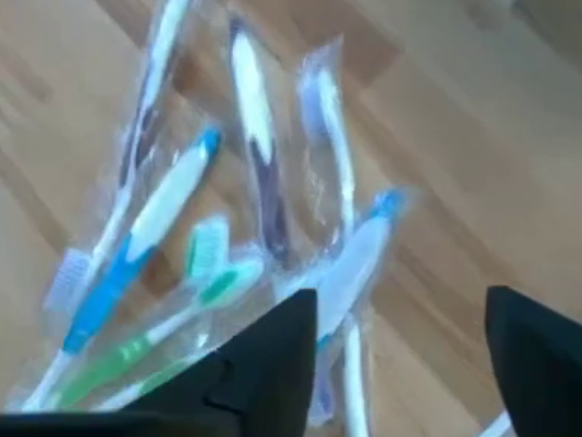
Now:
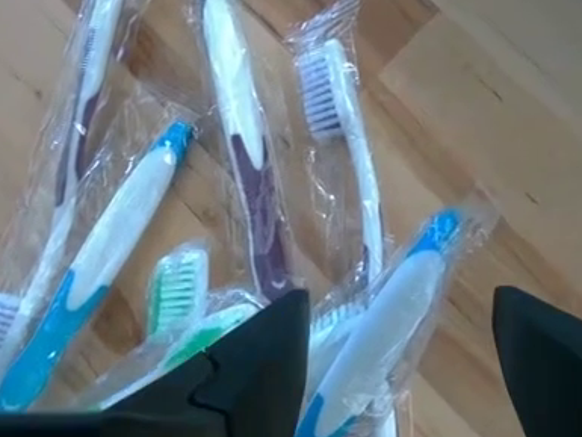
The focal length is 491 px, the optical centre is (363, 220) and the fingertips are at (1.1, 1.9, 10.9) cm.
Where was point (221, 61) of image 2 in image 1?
[244, 85]
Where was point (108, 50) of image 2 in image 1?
[162, 75]
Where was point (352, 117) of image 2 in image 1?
[337, 128]
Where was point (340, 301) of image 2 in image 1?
[320, 257]
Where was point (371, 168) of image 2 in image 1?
[349, 166]
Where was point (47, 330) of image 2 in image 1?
[110, 278]
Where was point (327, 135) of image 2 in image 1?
[318, 140]
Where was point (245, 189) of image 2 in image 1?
[258, 178]
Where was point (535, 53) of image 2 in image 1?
[471, 84]
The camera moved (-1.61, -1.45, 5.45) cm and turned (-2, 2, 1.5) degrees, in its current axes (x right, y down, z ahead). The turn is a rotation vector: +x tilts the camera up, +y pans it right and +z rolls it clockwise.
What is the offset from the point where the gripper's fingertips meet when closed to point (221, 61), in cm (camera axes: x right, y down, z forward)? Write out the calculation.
Same point in image 1: (244, 85)
Lens distortion: small
Without the rotation = (244, 85) rotated by (2, -2, -1.5) degrees = (221, 68)
Shift in y = 68 - 61 = 7 px, too small to triangulate
Depth ≈ 15.3 cm
Right of the camera = (x - centre x) * depth / focal length = (221 - 363) * 15.3 / 491 = -4.4 cm
Down from the camera = (y - centre y) * depth / focal length = (61 - 220) * 15.3 / 491 = -5.0 cm
From the fingertips = (right, down, depth) - fingertips = (-4.4, -5.0, 15.3) - (1.1, 1.9, 10.9) = (-5.5, -6.9, 4.4) cm
Would closing now pinch that exact spot? no
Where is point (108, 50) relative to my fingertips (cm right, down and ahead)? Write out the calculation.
Same point in image 1: (162, 75)
Lens distortion: small
Without the rotation = (162, 75) rotated by (2, -2, -1.5) degrees = (135, 59)
Shift in x = 135 - 108 = 27 px
Pixels from centre = 135 - 363 = -228 px
Depth = (focal length * move right - pixels from centre * move ahead) / shift = (491 * (-1.61) - (-228) * 5.45) / 27 = (-790.51 - (-1242.6)) / 27 = 452.09 / 27 = 16.7 cm
Right of the camera = (x - centre x) * depth / focal length = (108 - 363) * 16.7 / 491 = -8.7 cm
Down from the camera = (y - centre y) * depth / focal length = (50 - 220) * 16.7 / 491 = -5.8 cm
From the fingertips = (right, down, depth) - fingertips = (-8.7, -5.8, 16.7) - (1.1, 1.9, 10.9) = (-9.8, -7.7, 5.8) cm
Would closing now pinch that exact spot? no
